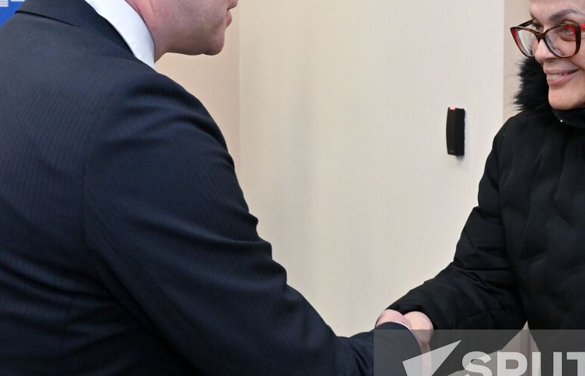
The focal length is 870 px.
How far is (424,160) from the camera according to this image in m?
2.22

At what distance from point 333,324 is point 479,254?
1.55 m

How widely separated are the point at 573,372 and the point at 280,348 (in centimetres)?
60

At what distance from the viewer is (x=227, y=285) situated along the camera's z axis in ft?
3.27

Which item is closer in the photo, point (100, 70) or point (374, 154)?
point (100, 70)

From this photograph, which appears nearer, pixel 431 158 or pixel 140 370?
pixel 140 370

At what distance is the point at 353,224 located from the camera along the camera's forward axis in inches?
109

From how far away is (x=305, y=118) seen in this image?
322cm

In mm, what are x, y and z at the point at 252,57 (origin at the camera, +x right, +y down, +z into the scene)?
(-188, -618, 4114)

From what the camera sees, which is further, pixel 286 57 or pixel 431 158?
pixel 286 57

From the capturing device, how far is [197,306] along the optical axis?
0.99 m

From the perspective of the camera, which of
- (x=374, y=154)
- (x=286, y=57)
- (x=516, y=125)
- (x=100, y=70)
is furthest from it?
(x=286, y=57)

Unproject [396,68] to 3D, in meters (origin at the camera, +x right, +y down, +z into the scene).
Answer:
(0.28, -0.33, 2.35)

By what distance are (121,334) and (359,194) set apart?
172cm

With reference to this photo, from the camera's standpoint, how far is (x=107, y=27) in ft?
3.60

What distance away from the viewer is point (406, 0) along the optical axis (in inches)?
89.5

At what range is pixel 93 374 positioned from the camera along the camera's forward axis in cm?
103

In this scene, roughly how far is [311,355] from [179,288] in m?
0.20

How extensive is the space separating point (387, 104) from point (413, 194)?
0.96 feet

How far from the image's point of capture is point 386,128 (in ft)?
8.03

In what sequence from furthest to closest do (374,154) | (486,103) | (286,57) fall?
(286,57), (374,154), (486,103)

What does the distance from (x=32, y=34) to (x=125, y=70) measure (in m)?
0.15

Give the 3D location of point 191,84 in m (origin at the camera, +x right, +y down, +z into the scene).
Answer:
(-0.52, -0.53, 4.44)
